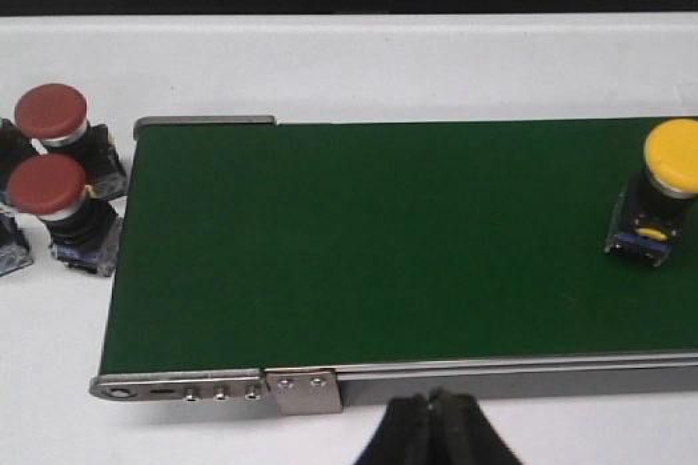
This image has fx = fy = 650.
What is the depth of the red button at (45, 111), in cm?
34.4
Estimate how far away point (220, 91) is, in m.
0.471
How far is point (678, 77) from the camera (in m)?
0.502
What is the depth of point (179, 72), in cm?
47.7
